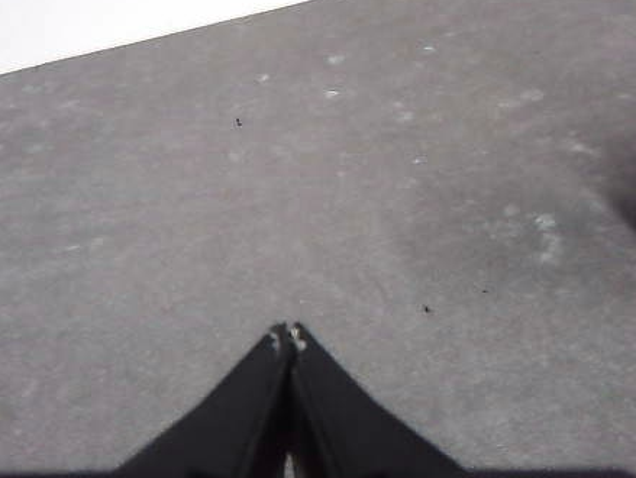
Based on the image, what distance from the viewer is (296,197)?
39.8 centimetres

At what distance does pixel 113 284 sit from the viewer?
35.8 cm

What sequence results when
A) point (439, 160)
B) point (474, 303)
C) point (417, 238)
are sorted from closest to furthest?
point (474, 303) < point (417, 238) < point (439, 160)

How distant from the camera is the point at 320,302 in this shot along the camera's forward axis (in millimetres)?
318

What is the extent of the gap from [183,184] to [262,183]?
0.058 m

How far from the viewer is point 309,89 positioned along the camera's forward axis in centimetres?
52.9

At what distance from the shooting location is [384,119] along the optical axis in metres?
0.462

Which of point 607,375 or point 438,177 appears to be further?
point 438,177

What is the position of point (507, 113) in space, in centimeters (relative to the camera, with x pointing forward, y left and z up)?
(43.6, -12.4, 8.3)

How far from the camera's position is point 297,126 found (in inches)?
18.74

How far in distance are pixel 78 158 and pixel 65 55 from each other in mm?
283

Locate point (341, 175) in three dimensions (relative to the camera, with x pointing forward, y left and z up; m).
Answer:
(0.409, -0.014, 0.039)

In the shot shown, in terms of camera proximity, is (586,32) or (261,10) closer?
(586,32)

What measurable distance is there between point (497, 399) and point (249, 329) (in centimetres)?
11.5

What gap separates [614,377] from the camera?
0.257m

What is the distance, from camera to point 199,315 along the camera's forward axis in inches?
12.78

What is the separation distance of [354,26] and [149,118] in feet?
0.733

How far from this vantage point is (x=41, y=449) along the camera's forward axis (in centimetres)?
27.4

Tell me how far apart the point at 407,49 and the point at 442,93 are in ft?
0.321

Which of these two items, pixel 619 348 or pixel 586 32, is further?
pixel 586 32

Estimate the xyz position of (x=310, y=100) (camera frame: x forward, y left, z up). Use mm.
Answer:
(510, 6, 108)

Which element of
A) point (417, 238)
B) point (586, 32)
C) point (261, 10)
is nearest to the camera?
point (417, 238)

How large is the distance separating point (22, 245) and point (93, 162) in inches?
4.03
